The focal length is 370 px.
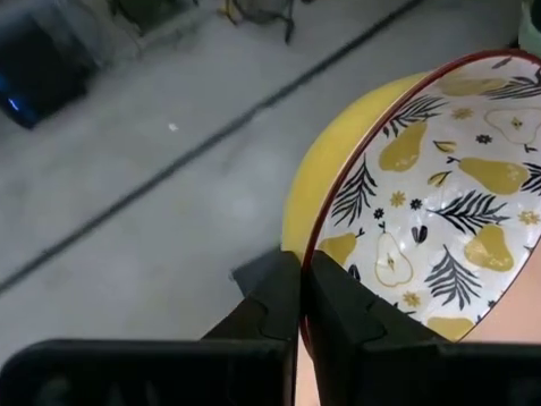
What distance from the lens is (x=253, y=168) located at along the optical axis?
1747mm

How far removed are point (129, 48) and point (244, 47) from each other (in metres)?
0.916

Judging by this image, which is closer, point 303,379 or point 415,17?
point 303,379

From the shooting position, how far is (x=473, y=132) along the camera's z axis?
148mm

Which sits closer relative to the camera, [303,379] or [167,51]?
[303,379]

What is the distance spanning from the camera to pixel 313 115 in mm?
1886

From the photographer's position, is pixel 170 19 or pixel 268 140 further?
pixel 170 19

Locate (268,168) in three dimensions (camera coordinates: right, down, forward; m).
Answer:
(-0.012, -0.162, 1.730)

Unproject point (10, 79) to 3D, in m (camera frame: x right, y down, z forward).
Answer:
(-1.525, -0.722, 2.120)

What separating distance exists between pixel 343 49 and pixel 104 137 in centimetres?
148.9

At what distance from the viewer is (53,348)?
3.4cm

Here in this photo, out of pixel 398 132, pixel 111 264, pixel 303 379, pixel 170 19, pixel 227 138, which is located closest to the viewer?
pixel 398 132

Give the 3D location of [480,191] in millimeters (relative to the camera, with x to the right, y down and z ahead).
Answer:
(91, -5, 159)

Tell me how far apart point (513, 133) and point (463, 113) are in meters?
0.024

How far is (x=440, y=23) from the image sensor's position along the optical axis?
2.203 metres

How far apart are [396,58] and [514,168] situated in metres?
2.165

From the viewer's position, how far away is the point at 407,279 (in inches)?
6.27

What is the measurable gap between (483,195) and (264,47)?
2395 mm

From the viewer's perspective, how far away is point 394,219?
159mm

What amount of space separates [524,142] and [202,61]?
2455 mm

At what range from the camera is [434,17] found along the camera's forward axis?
225.3 cm

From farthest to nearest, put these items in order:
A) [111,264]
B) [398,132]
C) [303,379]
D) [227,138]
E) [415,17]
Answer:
1. [415,17]
2. [227,138]
3. [111,264]
4. [303,379]
5. [398,132]

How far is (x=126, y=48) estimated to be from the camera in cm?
267.6
